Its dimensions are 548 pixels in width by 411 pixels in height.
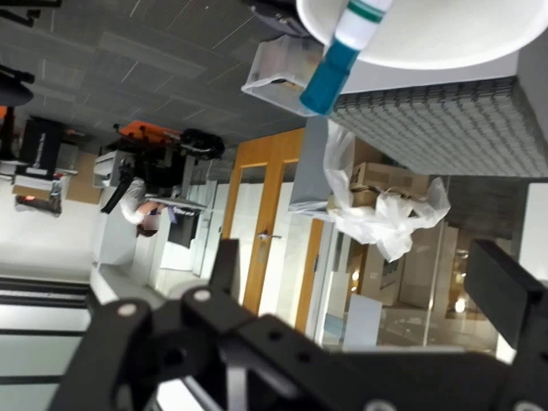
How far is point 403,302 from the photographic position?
4.449 metres

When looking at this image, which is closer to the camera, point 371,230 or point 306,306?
point 371,230

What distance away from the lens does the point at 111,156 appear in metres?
5.965

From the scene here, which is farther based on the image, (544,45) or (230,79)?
(230,79)

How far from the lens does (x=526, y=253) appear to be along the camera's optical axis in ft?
11.089

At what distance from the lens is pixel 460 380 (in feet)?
0.285

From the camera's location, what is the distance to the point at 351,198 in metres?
2.148

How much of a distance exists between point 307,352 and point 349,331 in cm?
334.5

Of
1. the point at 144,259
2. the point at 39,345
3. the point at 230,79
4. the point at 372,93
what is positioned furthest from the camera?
the point at 144,259

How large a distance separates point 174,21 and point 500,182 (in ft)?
10.110

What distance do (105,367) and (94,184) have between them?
7.999m

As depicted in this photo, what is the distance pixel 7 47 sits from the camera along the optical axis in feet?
9.435

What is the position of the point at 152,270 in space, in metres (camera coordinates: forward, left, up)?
(7.288, 2.121, -1.139)

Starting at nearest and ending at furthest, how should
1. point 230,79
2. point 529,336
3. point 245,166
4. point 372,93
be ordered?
1. point 529,336
2. point 372,93
3. point 230,79
4. point 245,166

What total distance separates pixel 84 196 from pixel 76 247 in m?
1.092

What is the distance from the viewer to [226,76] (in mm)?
2768

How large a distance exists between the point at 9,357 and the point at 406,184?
6.662 meters

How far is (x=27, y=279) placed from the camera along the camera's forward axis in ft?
24.785

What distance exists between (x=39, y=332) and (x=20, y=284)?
1.114 m

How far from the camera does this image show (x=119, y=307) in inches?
4.18

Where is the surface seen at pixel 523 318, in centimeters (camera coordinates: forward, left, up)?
(12.6, -7.5, -3.4)

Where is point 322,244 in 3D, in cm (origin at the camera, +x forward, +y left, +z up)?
(352.2, -41.0, -32.4)
